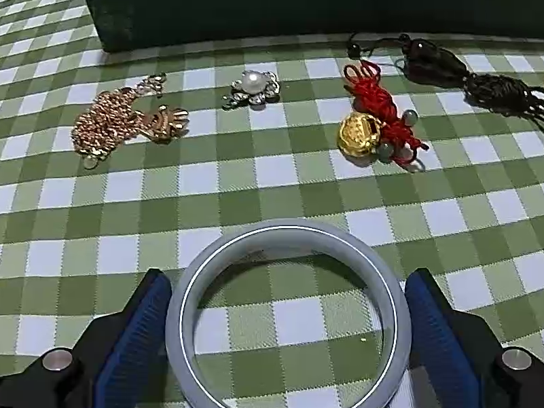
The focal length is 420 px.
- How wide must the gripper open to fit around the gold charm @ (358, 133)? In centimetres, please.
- 1.6cm.
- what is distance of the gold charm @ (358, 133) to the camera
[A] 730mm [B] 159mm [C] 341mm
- [B] 159mm
